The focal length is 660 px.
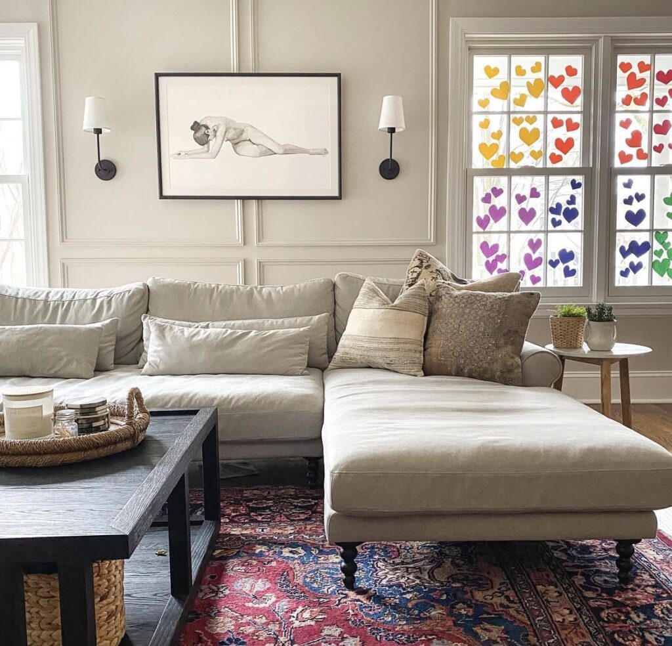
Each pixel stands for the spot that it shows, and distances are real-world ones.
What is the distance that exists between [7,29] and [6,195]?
36.9 inches

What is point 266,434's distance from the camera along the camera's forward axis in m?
2.51

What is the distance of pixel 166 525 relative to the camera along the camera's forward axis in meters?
1.99

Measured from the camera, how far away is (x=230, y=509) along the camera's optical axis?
2.42 m

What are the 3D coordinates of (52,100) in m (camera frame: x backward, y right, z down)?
(-3.83, -1.65, -1.29)

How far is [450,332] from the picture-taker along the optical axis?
2740 mm

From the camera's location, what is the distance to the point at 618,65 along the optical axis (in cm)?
404

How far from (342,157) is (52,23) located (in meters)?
1.83

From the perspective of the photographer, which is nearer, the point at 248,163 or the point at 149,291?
the point at 149,291

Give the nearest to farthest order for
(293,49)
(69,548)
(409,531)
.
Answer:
(69,548) < (409,531) < (293,49)

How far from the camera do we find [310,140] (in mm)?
3875

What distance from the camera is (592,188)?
4090 mm

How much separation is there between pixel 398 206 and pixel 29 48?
2.32 meters

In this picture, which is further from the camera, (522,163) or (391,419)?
(522,163)

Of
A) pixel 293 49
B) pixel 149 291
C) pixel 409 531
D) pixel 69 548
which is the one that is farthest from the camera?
pixel 293 49

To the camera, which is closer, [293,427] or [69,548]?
[69,548]

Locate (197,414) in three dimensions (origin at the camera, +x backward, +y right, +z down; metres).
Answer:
(-2.06, -0.43, 0.29)

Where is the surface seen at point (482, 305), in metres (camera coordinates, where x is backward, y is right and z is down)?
(-2.71, 0.60, -0.07)

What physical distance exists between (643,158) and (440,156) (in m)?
1.30

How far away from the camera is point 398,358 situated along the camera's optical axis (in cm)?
277

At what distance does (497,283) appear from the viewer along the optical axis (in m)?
2.96

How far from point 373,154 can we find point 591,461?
262cm

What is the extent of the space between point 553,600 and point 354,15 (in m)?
3.32
